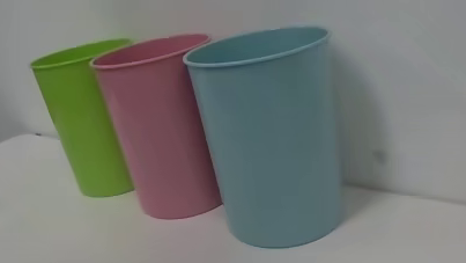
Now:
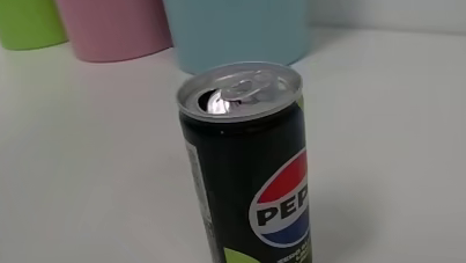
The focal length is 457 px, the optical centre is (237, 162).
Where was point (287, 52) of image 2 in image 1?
[322, 226]
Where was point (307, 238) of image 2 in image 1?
out of view
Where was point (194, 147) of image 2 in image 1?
out of view
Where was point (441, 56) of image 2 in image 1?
[459, 233]
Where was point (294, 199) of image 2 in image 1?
out of view
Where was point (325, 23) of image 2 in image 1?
[358, 184]
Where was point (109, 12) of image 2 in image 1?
[171, 181]
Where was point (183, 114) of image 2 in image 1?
out of view
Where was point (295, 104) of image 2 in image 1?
out of view
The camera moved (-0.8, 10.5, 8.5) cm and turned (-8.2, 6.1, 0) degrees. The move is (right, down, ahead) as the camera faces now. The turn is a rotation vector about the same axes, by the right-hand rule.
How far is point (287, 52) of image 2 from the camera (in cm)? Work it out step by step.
Match in image 1: (322, 226)
Lens distortion: small
Without the rotation = (322, 226) rotated by (8.2, -6.1, 0) degrees = (272, 160)
Parallax in y = 160 - 52 = 108 px
Pixels from centre = 160 - 162 = -2 px
Depth = (focal length * move down - pixels from centre * move ahead) / parallax = (457 * 10.5 - (-2) * 8.5) / 108 = (4798.5 - (-17)) / 108 = 4815.5 / 108 = 44.6 cm
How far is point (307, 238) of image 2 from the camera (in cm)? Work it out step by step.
Match in image 1: out of view, so can't triangulate
Depth ~ 21.6 cm
